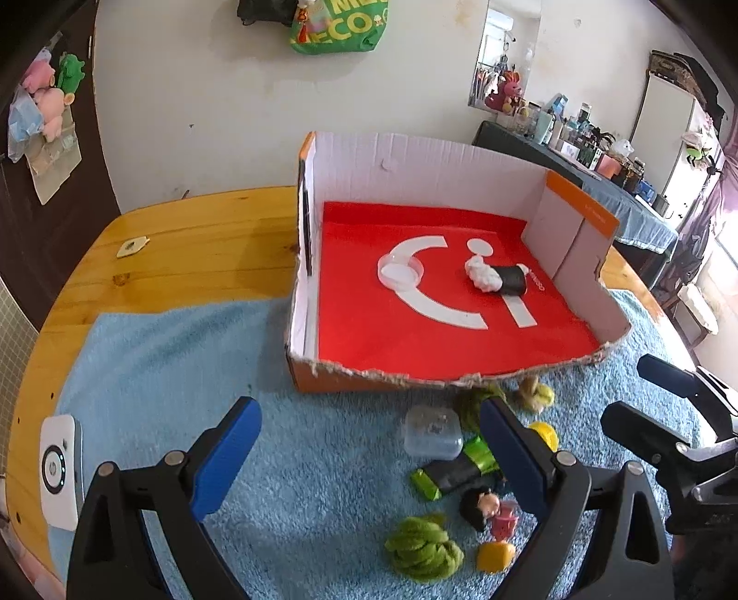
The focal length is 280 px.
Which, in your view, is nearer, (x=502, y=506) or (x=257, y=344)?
(x=502, y=506)

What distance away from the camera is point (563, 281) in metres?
0.265

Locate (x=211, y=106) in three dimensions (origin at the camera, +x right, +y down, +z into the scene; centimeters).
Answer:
(-66.4, -89.3, 78.6)

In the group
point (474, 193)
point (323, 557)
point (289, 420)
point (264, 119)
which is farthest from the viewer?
point (264, 119)

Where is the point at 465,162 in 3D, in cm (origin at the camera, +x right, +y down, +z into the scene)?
(10.5, -17.3, 26.4)

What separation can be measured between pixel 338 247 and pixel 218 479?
0.797ft

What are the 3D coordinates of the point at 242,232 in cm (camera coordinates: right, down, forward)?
(-15.1, -10.4, 30.0)

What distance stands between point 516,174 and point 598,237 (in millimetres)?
122

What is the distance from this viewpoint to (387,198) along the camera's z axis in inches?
11.42

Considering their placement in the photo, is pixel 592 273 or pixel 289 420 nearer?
pixel 289 420

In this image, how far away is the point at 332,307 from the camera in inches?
8.81

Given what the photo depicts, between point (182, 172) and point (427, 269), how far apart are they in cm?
132.9

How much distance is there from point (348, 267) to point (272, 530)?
21.9 centimetres

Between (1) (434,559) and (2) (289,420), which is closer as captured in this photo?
(1) (434,559)

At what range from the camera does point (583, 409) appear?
0.590ft

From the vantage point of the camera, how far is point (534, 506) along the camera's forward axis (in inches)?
2.32

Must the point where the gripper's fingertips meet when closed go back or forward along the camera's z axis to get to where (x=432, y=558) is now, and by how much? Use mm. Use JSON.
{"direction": "back", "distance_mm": 30}

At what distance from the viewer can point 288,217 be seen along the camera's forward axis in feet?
1.068

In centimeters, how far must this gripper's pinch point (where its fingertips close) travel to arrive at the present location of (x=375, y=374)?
1.3

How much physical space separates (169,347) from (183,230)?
0.201m

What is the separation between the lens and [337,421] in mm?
168

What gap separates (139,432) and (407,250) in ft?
0.956

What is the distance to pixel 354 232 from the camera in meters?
0.296

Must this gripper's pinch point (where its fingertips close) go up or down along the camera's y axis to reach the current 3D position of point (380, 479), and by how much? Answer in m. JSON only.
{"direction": "down", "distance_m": 0.058}

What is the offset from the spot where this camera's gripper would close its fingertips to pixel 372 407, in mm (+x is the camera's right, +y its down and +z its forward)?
(2, 21, 46)

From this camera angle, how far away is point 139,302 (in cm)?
21.7

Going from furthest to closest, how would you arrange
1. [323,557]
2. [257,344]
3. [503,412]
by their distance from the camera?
[257,344] → [323,557] → [503,412]
